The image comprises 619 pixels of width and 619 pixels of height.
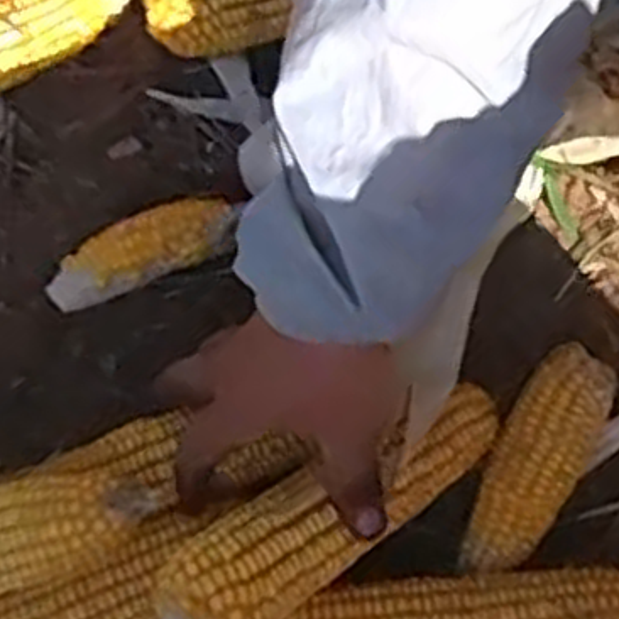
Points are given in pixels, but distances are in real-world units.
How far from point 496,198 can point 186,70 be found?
251 mm

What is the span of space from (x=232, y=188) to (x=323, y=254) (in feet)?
0.626

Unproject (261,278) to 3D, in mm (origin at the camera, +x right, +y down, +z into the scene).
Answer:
(-19, -13, 472)

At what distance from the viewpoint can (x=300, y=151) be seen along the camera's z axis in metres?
0.433

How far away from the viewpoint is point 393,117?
1.366ft

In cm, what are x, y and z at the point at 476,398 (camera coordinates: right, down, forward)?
(8.2, 4.3, 57.5)

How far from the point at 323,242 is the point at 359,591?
0.566 feet

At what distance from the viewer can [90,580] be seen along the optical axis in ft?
1.798

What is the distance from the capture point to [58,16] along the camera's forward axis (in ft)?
2.025

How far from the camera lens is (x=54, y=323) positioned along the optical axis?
2.059 feet

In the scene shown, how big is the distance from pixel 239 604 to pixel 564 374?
0.642ft

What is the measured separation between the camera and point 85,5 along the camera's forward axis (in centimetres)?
62.3

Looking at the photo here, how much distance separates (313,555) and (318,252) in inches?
5.51

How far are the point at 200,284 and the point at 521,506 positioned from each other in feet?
0.653

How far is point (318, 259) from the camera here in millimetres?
447

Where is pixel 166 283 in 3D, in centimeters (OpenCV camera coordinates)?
(-7.5, -1.5, 62.3)

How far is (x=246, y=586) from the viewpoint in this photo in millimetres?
489

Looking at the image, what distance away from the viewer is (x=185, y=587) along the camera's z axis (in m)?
0.487
